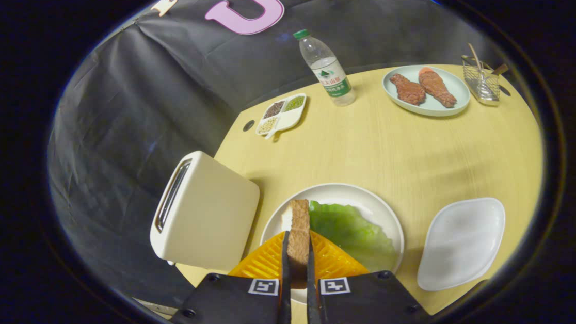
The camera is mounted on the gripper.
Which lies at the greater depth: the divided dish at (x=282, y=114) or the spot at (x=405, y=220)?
the divided dish at (x=282, y=114)
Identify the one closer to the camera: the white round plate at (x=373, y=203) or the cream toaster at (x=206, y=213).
the white round plate
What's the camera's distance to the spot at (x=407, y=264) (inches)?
5.2 inches
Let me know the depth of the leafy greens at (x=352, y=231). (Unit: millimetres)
179 millimetres
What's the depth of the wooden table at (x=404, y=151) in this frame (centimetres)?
22.0 centimetres
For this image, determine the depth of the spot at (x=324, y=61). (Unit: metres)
0.278 metres
